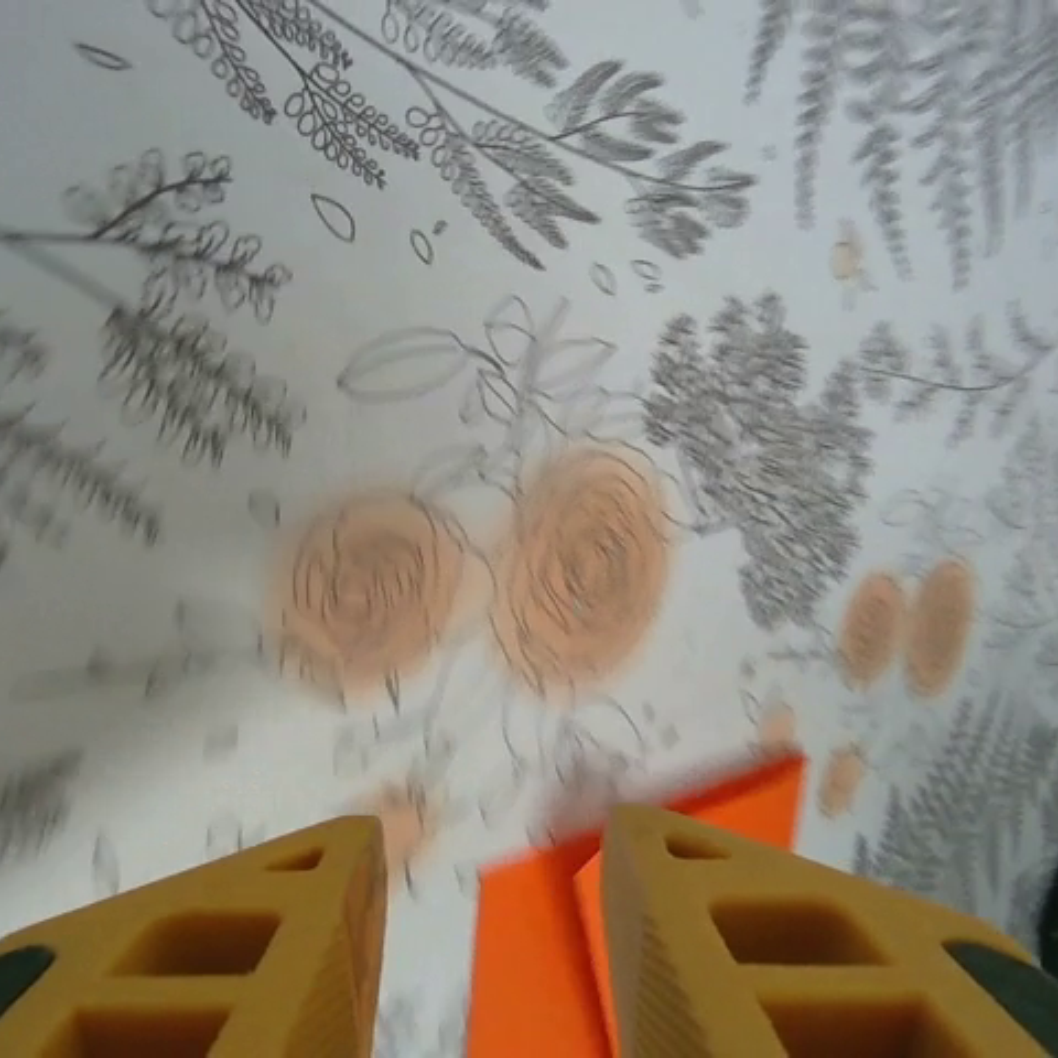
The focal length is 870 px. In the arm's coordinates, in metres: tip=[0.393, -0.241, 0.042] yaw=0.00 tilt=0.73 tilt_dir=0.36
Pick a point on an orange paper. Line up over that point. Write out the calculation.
Orange paper: at (541, 990)
Spot straight below the gripper: (332, 747)
Offset right in the picture ≈ 0.039 m
Offset up in the picture ≈ -0.061 m
Picture right, in the arm's axes = (cos(yaw), sin(yaw)) = (cos(0.00), sin(0.00)) = (1.000, 0.000)
Picture up, in the arm's axes = (-sin(yaw), cos(yaw)) = (0.000, 1.000)
Move = offset right × picture right + offset up × picture up = 0.039 × (1.000, 0.000) + (-0.061) × (0.000, 1.000) = (0.039, -0.061) m
Goal = tip + move = (0.393, -0.241) + (0.039, -0.061) = (0.432, -0.302) m
Distance to move = √(0.039² + (-0.061)²) = 0.072 m
Lined up before moving (within 0.02 m)? 0.072 ≥ 0.02, so no
